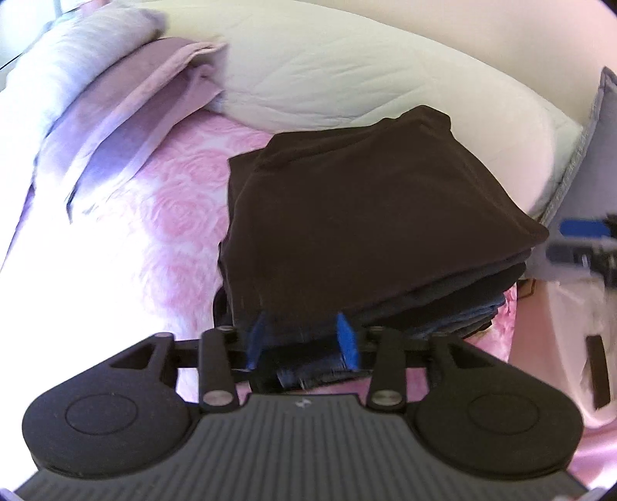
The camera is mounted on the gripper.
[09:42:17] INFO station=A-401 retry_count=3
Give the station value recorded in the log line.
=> The station is A-401.
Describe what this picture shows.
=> A robot gripper with blue-tipped fingers faces a stack of dark folded fabric on a pink rose-patterned cover, with cream bedding and purple-grey pillows around it.
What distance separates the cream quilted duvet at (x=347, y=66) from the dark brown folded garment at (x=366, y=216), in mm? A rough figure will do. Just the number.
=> 330
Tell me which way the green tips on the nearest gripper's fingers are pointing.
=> The tips are blue, not green, and they point up toward the stack of dark fabric.
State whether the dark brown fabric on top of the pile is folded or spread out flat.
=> Loosely folded
